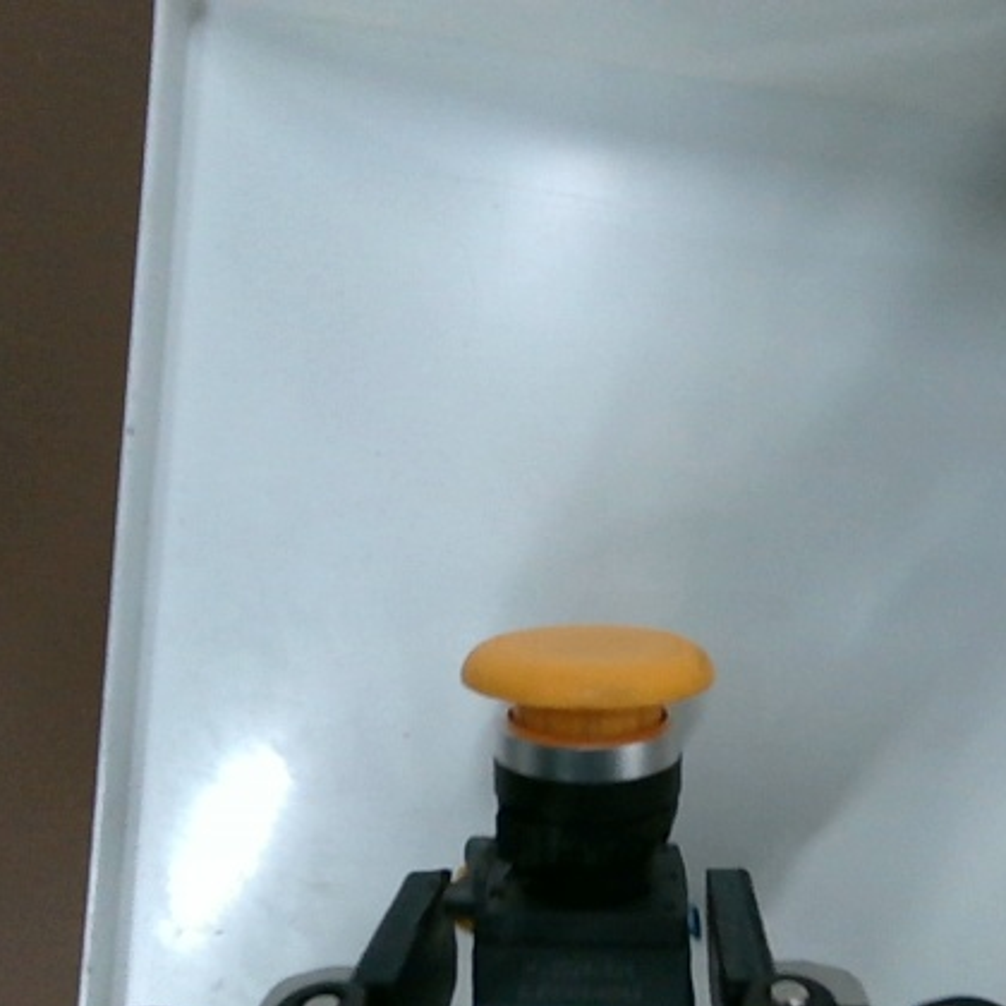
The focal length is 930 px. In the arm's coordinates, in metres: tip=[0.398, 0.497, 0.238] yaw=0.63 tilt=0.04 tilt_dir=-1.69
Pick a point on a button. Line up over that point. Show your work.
Button: pixel (588, 683)
Where the gripper would land: (576, 915)
Error right in the picture ≈ 0.004 m
Error up in the picture ≈ 0.046 m
Picture right, in the arm's axes = (cos(yaw), sin(yaw)) = (cos(0.63), sin(0.63)) = (0.808, 0.589)
Picture up, in the arm's axes = (-sin(yaw), cos(yaw)) = (-0.589, 0.808)
Move = error right × picture right + error up × picture up = 0.004 × (0.808, 0.589) + 0.046 × (-0.589, 0.808) = (-0.024, 0.040) m
Goal = tip + move = (0.398, 0.497) + (-0.024, 0.040) = (0.374, 0.537) m
Length of the move = √((-0.024)² + 0.040²) = 0.047 m
Lined up before the move (within 0.02 m)? 0.047 ≥ 0.02, so no
